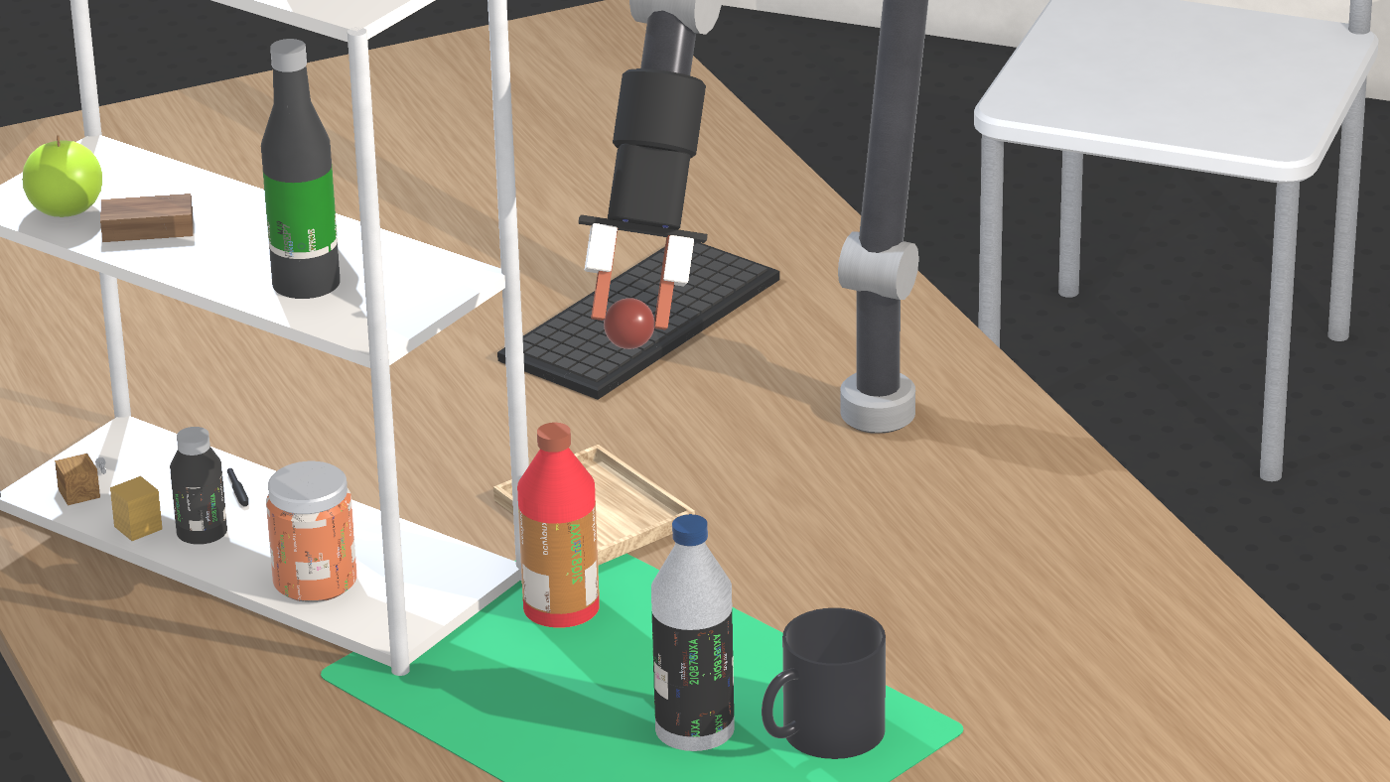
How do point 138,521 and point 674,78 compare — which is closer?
point 674,78

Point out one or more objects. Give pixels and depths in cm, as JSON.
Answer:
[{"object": "keyboard", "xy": [695, 308], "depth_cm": 422.2}, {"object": "jar", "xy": [311, 532], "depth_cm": 372.8}]

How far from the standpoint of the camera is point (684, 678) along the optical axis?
11.629ft

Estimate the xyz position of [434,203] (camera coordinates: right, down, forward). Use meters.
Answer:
(-0.281, -0.202, 4.465)

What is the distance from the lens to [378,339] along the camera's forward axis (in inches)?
138.37

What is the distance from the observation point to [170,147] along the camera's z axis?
15.067ft

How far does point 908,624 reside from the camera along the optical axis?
3747 mm

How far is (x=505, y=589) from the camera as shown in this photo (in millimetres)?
3805

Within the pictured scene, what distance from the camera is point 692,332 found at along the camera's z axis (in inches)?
165.28

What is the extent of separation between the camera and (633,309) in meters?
3.448

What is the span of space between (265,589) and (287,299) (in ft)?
1.027

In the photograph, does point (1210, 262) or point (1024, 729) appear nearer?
point (1024, 729)

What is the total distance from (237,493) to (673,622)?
58.7 cm

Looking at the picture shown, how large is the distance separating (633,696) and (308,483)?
359 millimetres

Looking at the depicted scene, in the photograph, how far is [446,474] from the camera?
3985mm

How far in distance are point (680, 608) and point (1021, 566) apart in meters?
0.447

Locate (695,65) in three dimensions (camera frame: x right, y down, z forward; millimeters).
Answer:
(1, -373, 4742)

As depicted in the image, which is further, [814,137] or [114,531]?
[814,137]
